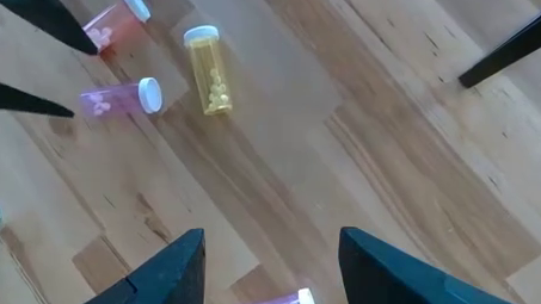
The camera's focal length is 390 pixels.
Query: If a reach ended at the yellow bottle near x=201, y=38 instead of the pink bottle near x=118, y=22, which way must the arm go to fix it, left or right?
1) right
2) left
Result: 2
Query: Quick one, camera's view: which side of the pink bottle near x=118, y=22 is farther from the gripper, right or left?
1) left
2) right
Result: 1
Query: Would a gripper starting at the right edge of the image have less or more risk of hitting the white cap near x=134, y=2 than one at the left edge?
1) more
2) less
Result: 2
